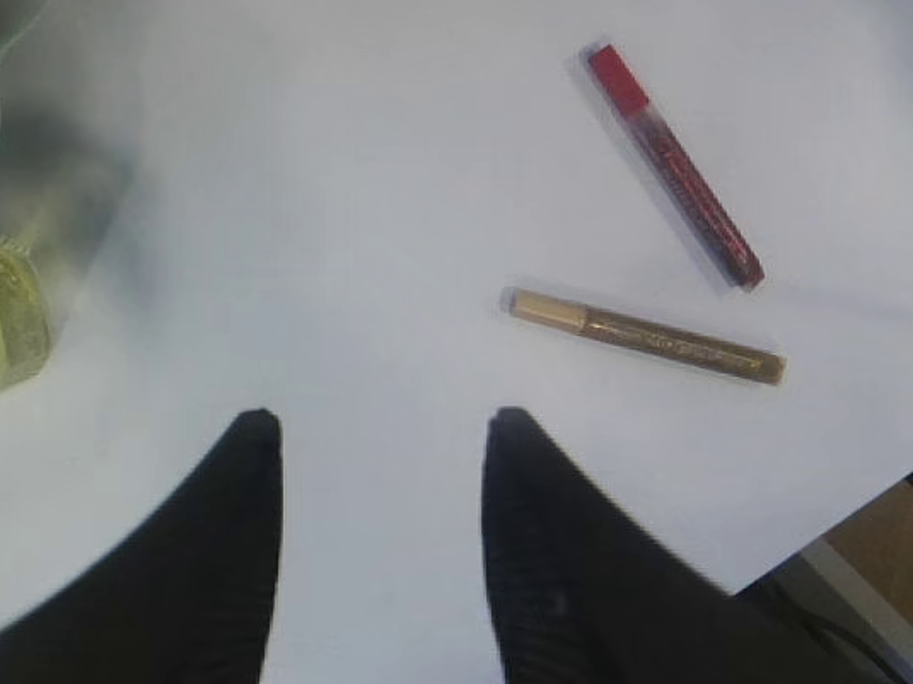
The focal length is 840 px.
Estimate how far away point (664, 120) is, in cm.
38.9
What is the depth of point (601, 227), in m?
0.39
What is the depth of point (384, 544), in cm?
37.9
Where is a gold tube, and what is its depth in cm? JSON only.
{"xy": [608, 326], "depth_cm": 37.9}
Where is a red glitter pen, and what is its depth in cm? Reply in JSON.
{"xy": [649, 130], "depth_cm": 38.3}
